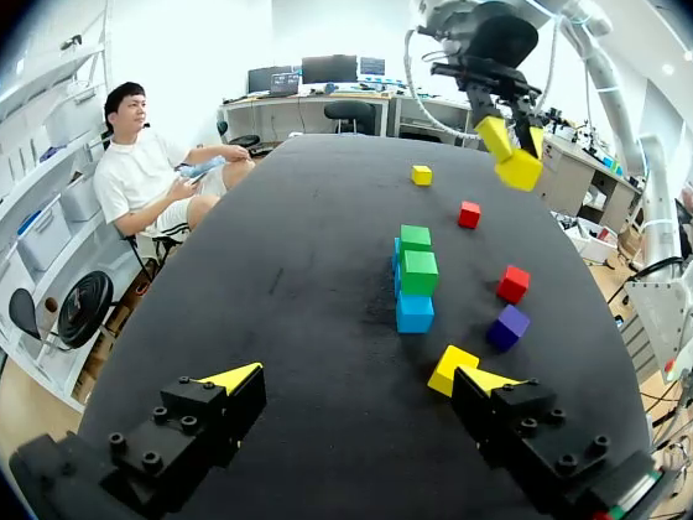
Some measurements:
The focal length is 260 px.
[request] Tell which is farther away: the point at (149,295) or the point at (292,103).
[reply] The point at (292,103).
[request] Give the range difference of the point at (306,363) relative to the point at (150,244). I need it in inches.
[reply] -30.0 inches.
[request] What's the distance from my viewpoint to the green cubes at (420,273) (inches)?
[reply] 8.7 inches.
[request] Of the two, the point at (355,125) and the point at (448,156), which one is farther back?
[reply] The point at (355,125).
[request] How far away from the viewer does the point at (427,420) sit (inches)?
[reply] 7.0 inches.
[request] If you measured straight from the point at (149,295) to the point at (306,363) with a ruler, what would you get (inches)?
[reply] 9.4 inches.
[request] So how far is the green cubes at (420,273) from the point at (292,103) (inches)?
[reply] 118.6 inches.
